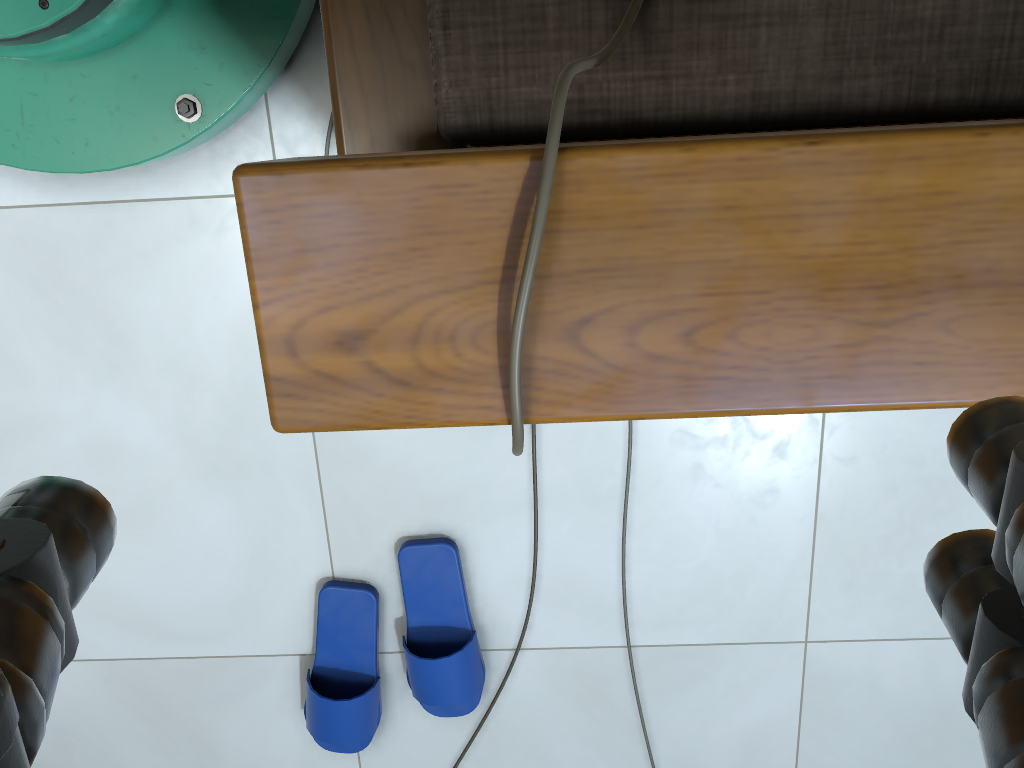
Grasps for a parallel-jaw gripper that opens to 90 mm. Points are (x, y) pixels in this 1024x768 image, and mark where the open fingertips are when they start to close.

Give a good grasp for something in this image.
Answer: [[485, 290], [559, 298]]

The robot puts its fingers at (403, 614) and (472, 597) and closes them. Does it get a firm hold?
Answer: Yes

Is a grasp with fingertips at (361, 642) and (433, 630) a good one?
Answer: No

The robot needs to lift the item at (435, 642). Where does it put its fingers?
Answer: [[403, 610], [475, 605]]

